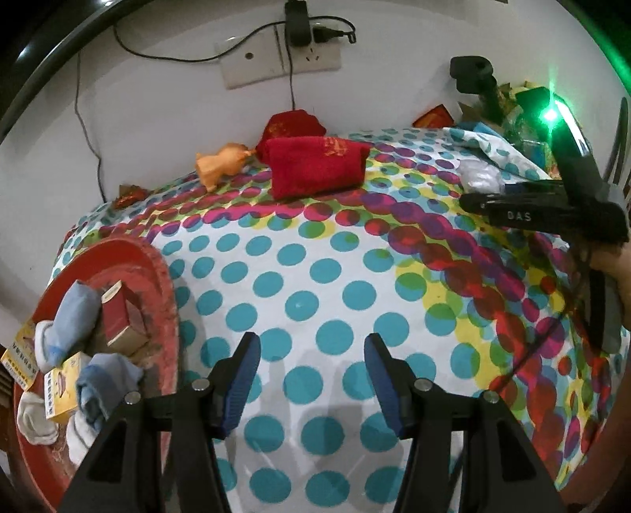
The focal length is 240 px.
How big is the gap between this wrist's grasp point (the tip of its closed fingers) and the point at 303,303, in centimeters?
4.5

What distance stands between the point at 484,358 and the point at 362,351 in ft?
0.288

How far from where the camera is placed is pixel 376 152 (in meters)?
0.303

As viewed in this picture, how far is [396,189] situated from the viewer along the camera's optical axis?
0.244m

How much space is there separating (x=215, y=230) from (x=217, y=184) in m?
0.099

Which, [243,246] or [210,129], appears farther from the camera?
[210,129]

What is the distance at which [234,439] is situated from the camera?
0.119 metres

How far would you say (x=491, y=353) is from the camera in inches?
4.97

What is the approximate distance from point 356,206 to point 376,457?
214 millimetres

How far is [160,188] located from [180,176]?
40 millimetres

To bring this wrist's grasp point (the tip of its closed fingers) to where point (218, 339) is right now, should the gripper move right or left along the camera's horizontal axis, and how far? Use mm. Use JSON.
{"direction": "left", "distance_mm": 68}

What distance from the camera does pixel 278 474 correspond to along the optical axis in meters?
0.104

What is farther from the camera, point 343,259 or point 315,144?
point 315,144

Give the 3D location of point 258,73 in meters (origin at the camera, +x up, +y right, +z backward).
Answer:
(0.282, -0.075, -0.253)

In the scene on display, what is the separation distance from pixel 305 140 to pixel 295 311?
0.173 meters

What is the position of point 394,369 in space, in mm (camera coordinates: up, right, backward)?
(-37, 32, -84)

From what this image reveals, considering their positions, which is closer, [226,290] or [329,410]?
[329,410]

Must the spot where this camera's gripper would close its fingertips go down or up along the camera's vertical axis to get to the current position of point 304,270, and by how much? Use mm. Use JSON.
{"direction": "up", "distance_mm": 36}

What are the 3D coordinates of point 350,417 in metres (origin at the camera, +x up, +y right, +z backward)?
(-0.085, 0.023, -0.122)

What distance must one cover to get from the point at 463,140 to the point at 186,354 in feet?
1.415

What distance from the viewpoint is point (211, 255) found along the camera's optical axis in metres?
0.219

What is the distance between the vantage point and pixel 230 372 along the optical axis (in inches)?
3.24

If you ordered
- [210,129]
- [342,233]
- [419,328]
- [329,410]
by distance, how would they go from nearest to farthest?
[329,410]
[419,328]
[342,233]
[210,129]

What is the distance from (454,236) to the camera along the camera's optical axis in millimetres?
193

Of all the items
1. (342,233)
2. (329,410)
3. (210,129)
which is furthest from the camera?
(210,129)

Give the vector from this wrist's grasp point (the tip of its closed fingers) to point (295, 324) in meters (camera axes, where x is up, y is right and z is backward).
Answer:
(-0.002, -0.011, -0.034)

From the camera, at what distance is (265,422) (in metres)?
0.125
